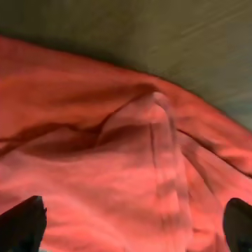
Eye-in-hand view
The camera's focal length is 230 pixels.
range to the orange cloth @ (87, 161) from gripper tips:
13.8 cm
